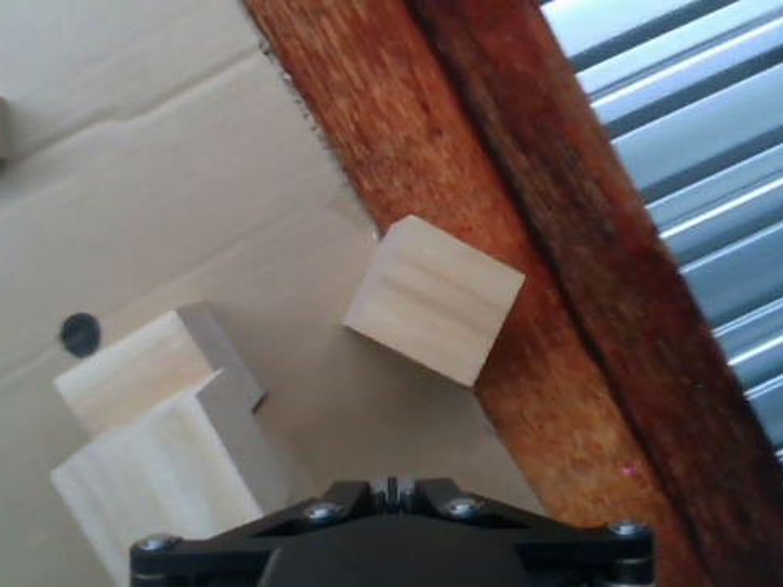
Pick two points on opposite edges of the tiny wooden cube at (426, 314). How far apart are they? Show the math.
Physical span ≈ 5.6 cm
Opposite edges: (406, 356), (462, 243)
Span in the image = √((462 - 406)² + (356 - 243)²) = 126 px
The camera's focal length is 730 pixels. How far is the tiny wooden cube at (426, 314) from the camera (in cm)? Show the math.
Depth = focal length × physical span / span in the image = 730 × 5.6 / 126 = 32.4 cm
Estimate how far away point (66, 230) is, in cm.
37.4
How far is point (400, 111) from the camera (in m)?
0.387
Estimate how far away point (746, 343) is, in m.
0.407
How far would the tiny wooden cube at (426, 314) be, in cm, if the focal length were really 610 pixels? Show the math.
Depth = focal length × physical span / span in the image = 610 × 5.6 / 126 = 27.1 cm
